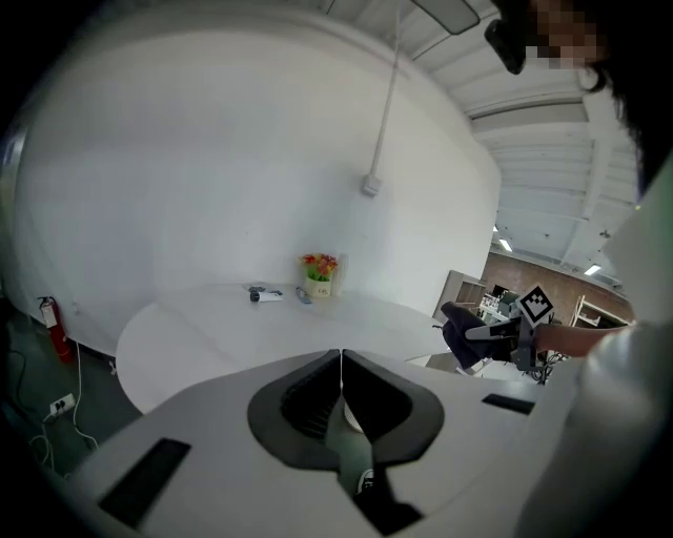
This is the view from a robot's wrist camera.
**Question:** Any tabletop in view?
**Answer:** yes

